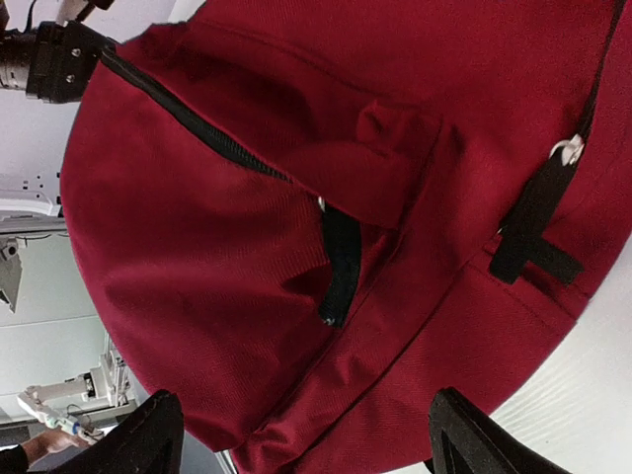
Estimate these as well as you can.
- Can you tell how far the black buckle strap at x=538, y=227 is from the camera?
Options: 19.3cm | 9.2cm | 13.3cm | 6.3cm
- 13.3cm
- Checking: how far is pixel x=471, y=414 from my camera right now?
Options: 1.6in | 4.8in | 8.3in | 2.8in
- 2.8in
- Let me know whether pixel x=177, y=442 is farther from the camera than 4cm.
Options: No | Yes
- Yes
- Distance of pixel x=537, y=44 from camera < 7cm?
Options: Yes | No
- No
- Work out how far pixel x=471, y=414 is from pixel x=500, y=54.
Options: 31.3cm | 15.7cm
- 15.7cm
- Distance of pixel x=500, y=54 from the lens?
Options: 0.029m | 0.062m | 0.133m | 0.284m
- 0.133m
